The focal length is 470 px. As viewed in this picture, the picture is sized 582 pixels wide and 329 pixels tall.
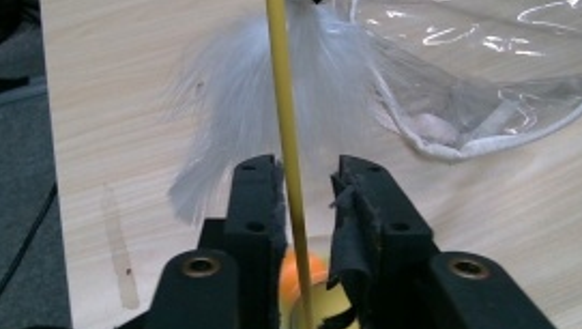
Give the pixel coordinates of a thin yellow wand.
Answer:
[284, 76]

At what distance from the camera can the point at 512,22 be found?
400mm

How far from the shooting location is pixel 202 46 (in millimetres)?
387

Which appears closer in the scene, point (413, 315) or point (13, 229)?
point (413, 315)

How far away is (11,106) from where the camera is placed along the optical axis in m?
1.228

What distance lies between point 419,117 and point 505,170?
6.6cm

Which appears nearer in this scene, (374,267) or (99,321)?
(374,267)

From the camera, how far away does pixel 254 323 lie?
8.1 centimetres

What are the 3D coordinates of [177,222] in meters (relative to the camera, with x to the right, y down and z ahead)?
(-0.071, 0.036, 0.285)

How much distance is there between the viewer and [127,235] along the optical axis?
0.279 m

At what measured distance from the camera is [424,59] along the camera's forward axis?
37.4 centimetres

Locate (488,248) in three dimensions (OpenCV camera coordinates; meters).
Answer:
(0.114, 0.048, 0.274)

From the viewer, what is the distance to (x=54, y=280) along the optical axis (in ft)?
3.024

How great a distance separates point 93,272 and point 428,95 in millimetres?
258

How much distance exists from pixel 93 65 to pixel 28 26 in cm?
133.6

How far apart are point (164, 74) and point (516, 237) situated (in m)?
0.274

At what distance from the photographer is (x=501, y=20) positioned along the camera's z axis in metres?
0.401
